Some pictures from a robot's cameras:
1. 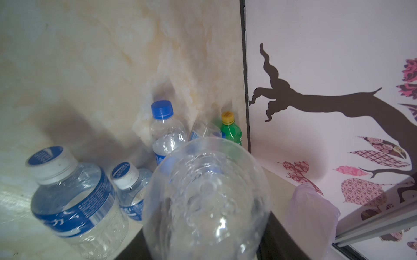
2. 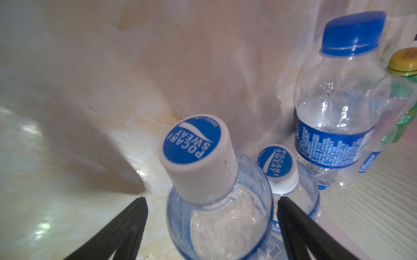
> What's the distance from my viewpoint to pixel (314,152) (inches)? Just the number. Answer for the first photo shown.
18.3
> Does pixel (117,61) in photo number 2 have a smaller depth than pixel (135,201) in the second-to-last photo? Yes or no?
yes
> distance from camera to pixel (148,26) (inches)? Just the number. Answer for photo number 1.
7.4
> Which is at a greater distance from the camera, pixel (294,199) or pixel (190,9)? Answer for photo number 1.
pixel (294,199)
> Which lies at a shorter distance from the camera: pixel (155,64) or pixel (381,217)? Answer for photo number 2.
pixel (155,64)
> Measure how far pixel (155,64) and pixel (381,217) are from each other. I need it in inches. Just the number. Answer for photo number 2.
16.6
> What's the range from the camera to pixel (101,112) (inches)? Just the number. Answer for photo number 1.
7.4
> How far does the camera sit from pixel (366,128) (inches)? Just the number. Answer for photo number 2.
4.4
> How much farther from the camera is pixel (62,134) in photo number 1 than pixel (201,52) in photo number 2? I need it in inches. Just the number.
3.5
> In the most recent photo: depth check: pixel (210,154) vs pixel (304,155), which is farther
pixel (304,155)
